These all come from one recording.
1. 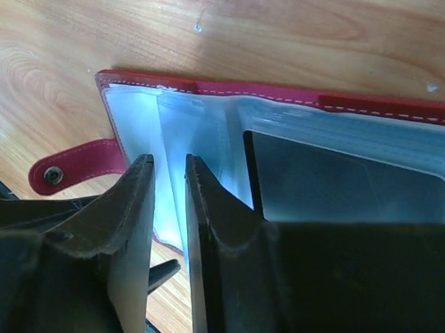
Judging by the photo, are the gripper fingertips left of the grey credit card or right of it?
Left

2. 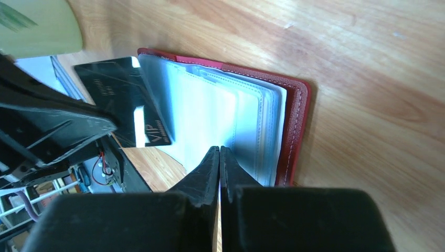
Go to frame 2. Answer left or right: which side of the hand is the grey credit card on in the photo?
Left

